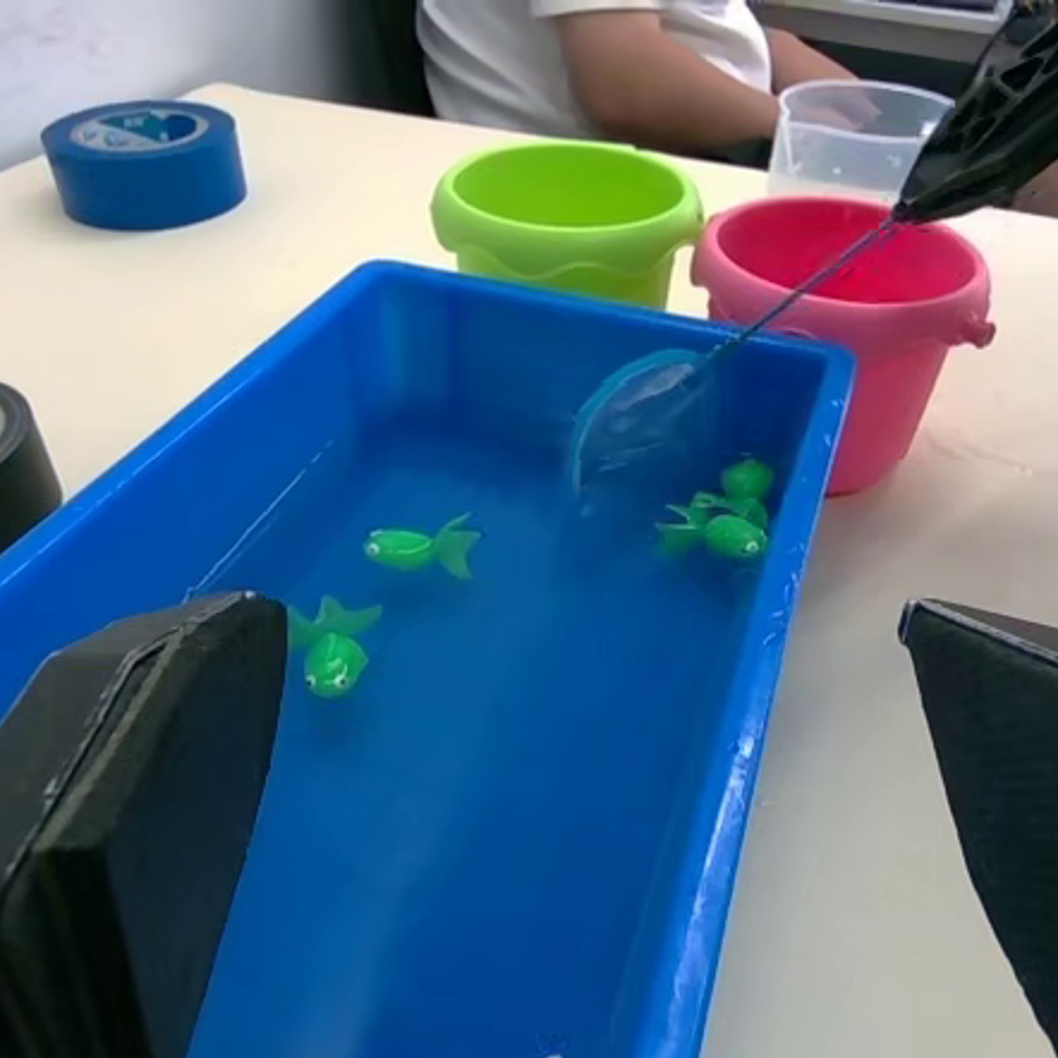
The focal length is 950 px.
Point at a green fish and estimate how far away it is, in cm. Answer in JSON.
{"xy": [393, 549], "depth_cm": 31.8}
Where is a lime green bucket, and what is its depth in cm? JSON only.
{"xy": [575, 238], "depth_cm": 35.4}
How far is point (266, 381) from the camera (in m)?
0.29
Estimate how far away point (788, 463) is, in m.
0.33
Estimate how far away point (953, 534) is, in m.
0.36
